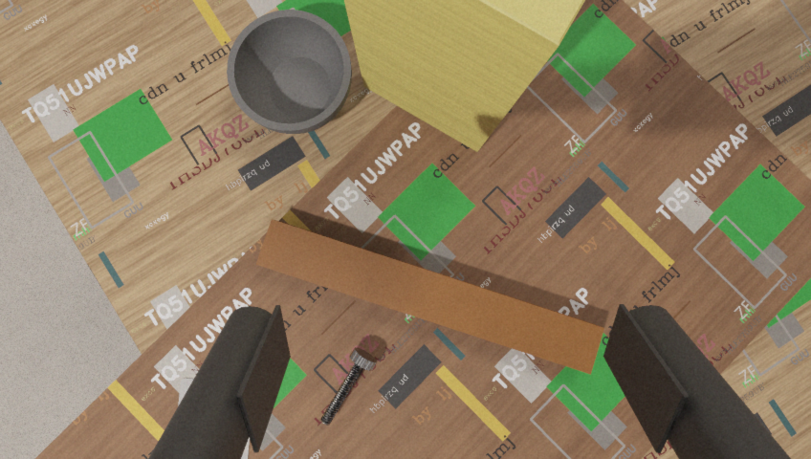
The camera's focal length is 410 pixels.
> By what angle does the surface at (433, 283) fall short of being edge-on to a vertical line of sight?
90°
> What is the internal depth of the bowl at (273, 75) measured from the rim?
1.2 inches
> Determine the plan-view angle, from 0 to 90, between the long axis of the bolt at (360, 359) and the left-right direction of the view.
58°
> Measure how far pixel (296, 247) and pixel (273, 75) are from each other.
5.2 inches
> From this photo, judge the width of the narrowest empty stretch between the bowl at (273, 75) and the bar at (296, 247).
2.4 inches
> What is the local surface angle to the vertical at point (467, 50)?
0°
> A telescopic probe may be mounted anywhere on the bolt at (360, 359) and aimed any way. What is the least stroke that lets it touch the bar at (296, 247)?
1.4 inches
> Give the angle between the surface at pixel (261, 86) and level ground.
45°
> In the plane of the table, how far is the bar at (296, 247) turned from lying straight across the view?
18°
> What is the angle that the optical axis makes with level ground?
87°
